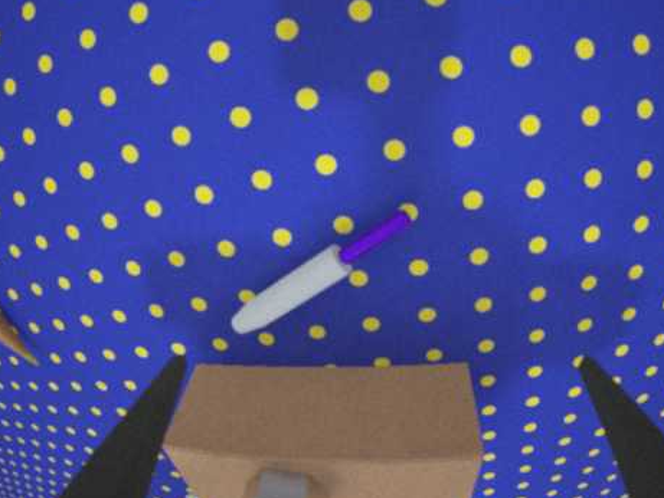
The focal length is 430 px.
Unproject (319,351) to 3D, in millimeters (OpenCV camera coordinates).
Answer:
(-4, 28, 117)

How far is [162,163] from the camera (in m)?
0.093

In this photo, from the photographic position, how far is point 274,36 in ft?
0.252

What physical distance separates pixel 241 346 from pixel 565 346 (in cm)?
9.2

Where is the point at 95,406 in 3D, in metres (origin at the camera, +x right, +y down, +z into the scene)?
(-0.093, 0.062, 0.146)

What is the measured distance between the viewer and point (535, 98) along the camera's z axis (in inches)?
3.06

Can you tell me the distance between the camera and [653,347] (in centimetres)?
10.7

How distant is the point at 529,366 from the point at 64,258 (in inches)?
5.46

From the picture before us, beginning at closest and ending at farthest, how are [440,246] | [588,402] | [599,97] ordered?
[599,97] → [440,246] → [588,402]

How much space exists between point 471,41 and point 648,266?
0.076m

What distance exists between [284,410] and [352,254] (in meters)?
0.045

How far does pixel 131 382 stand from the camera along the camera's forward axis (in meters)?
0.134

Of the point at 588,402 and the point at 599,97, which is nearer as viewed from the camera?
the point at 599,97

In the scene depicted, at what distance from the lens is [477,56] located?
0.075 meters

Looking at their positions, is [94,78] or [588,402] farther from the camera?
[588,402]

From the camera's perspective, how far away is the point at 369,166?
89 mm

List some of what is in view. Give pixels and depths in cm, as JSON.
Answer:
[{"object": "plug", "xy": [316, 275], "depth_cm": 9.5}, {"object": "box", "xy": [330, 432], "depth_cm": 9.8}, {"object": "nut", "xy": [284, 490], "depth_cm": 9.0}]

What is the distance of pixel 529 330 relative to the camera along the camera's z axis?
10.7cm
